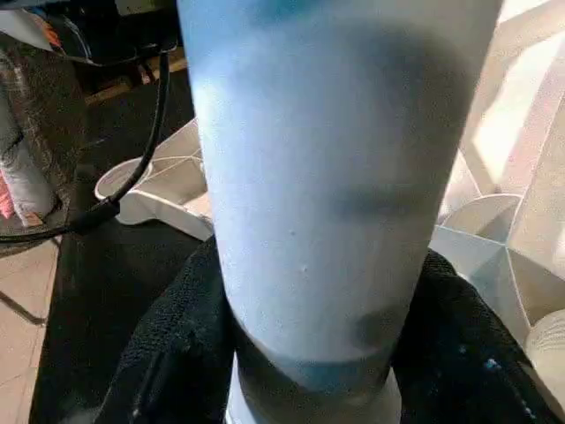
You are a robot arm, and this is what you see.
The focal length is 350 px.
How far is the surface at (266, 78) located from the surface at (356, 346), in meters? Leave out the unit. 0.052
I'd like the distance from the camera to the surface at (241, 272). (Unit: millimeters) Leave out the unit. 63
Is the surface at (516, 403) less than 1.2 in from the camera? Nope
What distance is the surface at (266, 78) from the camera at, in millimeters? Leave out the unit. 43
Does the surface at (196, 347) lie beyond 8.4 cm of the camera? Nope
